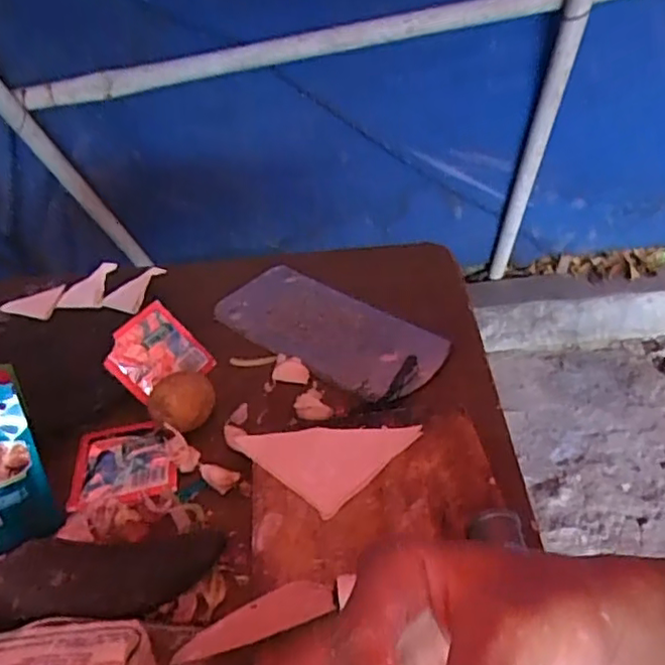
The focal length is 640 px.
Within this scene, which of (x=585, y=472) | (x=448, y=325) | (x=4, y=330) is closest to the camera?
(x=448, y=325)

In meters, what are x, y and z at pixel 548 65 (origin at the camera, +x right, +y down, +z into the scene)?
(0.413, -0.509, 1.217)

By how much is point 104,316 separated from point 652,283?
4.907 feet

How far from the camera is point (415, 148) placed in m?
1.413

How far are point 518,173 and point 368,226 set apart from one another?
0.373 meters

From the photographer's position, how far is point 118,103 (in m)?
1.238

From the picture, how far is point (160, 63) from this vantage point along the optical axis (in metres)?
1.235

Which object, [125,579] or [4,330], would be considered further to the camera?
[4,330]

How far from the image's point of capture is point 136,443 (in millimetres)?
509

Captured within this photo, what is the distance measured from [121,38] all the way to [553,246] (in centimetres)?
115.0

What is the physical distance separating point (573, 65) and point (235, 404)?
3.398 feet

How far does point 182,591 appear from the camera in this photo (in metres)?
0.396

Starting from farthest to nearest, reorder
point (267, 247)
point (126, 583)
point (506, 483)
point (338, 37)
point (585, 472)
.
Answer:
point (267, 247) → point (585, 472) → point (338, 37) → point (506, 483) → point (126, 583)

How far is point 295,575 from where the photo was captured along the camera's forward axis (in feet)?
1.265

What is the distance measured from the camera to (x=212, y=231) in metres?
1.557

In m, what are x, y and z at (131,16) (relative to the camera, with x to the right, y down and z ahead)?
(-0.333, -0.523, 1.054)

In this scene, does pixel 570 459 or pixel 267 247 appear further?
pixel 267 247

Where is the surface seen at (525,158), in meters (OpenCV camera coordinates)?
(0.427, -0.384, 1.408)

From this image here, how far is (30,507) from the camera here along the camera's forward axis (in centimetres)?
42.9

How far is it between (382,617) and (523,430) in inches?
56.39

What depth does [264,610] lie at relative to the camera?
1.168 ft

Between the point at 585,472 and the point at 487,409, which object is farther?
the point at 585,472

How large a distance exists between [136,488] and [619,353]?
1.586 meters
